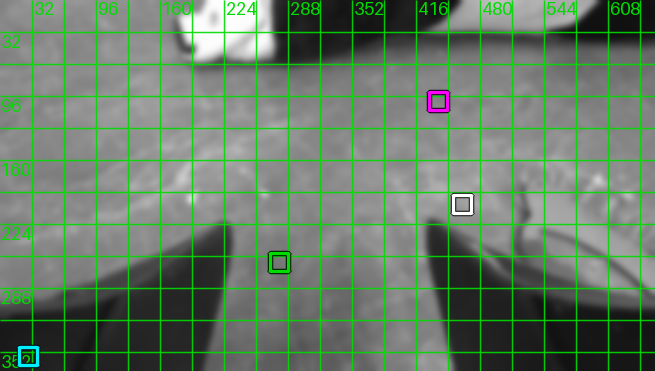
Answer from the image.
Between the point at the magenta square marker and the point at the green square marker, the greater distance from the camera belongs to the point at the magenta square marker.
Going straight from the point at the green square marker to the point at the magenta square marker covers 19.9cm.
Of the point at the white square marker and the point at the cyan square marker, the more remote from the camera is the point at the white square marker.
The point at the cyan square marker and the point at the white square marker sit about 23.8cm from each other.
